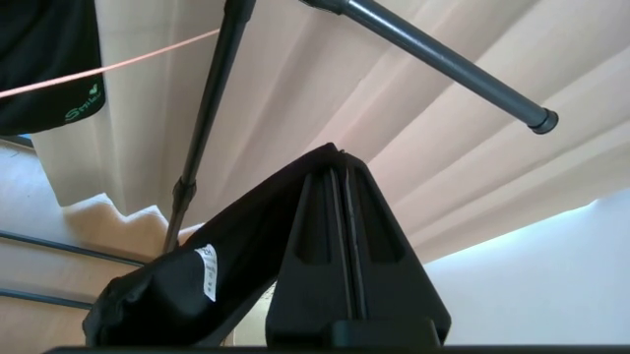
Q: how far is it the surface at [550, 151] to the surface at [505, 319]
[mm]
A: 493 mm
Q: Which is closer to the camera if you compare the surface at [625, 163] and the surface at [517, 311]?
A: The surface at [625, 163]
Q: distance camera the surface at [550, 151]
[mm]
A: 693 mm
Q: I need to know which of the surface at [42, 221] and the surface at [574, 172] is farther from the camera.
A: The surface at [42, 221]
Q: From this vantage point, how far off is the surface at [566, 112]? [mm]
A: 611 mm
